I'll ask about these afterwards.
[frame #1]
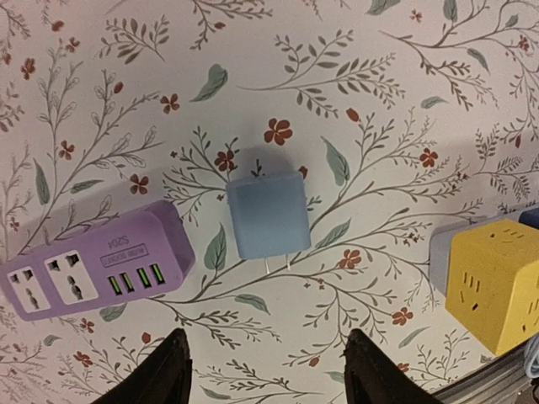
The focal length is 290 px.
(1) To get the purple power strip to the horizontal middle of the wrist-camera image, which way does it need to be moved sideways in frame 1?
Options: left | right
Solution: right
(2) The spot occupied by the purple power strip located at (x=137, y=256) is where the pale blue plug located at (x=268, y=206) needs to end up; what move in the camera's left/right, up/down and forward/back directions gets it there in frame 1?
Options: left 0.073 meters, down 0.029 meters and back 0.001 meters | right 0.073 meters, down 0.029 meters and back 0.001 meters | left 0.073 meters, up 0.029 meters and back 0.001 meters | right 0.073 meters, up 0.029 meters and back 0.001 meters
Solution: left 0.073 meters, down 0.029 meters and back 0.001 meters
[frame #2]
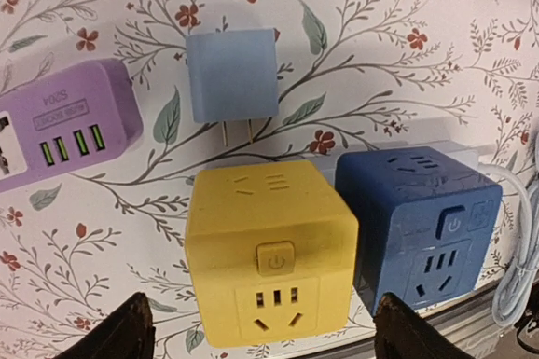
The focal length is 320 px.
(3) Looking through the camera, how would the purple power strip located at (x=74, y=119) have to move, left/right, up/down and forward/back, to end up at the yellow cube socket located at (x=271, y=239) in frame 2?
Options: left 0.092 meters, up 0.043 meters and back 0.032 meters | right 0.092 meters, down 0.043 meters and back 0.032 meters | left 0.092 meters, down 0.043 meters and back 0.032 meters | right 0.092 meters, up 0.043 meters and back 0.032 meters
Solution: right 0.092 meters, down 0.043 meters and back 0.032 meters
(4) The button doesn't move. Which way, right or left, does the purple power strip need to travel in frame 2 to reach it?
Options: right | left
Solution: right
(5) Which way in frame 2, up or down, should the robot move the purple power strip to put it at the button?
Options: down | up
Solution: down
